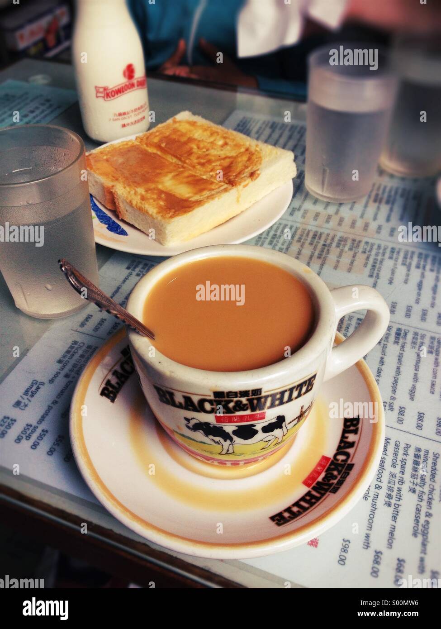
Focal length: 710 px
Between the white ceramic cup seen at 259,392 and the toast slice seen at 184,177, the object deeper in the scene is the toast slice.
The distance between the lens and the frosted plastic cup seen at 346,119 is 0.469 metres.
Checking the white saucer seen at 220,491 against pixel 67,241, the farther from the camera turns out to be pixel 67,241.
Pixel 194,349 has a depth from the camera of 0.309 metres.
